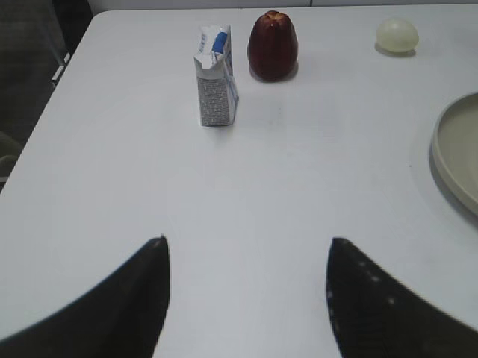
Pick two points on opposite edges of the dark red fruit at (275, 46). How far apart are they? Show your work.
Physical size ~ 6.7 cm
Edges: (247, 46), (297, 46)
Size in pixels = 297 - 247 = 50 px
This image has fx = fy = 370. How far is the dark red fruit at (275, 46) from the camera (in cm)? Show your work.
Depth = focal length * physical size / size in pixels = 370 * 6.7 / 50 = 49.6 cm
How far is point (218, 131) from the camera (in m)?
0.445
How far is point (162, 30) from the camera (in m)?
0.609
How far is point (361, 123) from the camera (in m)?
0.452
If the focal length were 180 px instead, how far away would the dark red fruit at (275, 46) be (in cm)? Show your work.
Depth = focal length * physical size / size in pixels = 180 * 6.7 / 50 = 24.1 cm
